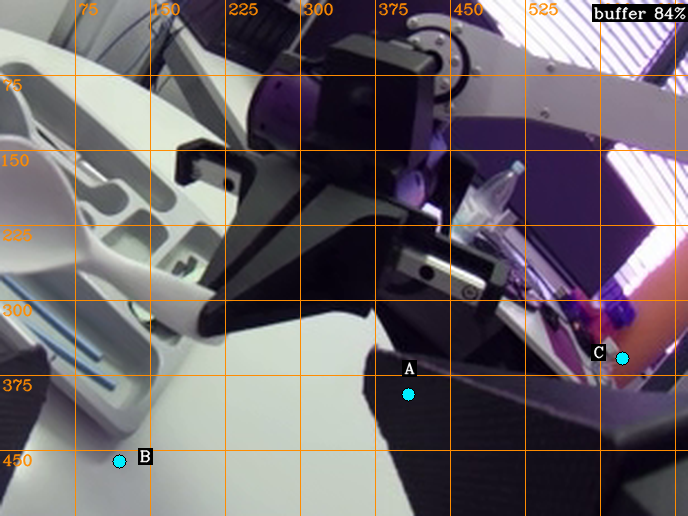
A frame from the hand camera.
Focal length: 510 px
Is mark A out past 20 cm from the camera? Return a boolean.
False
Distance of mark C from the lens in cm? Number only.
198.7
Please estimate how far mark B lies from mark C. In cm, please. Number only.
220.9
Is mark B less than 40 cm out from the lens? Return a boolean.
True
